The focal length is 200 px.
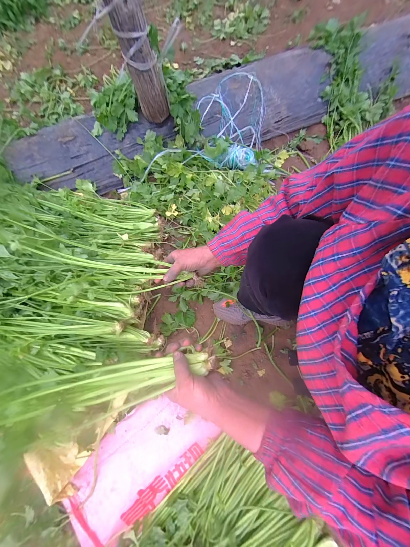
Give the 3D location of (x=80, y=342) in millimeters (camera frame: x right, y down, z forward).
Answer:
(-359, 198, 545)

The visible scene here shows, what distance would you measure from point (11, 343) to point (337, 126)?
4.378 feet

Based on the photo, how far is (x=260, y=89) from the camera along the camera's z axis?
0.780m

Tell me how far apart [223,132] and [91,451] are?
1119 millimetres

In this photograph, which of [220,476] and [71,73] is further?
[71,73]

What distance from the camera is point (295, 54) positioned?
797 millimetres

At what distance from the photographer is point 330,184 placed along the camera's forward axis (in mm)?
236

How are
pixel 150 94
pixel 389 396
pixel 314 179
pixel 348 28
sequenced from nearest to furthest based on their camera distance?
pixel 389 396
pixel 314 179
pixel 150 94
pixel 348 28

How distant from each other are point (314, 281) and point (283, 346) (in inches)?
19.05

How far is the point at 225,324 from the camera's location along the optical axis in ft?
2.075

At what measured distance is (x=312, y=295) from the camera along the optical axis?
0.676 ft

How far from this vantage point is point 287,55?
2.607 ft

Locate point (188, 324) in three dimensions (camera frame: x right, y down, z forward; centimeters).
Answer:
(-5.7, 16.9, 63.7)

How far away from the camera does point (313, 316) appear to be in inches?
8.33

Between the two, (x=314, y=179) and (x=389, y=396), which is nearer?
(x=389, y=396)

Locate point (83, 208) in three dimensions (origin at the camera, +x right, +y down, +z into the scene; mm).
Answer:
(-400, -210, 633)

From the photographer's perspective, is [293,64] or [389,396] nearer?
[389,396]

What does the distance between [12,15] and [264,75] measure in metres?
1.069

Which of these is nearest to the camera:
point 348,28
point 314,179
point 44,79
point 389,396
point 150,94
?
point 389,396

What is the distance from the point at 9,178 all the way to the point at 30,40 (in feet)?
2.475

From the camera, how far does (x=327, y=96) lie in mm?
795

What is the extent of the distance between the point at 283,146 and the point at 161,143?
49.9 centimetres

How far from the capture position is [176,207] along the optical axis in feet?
2.361
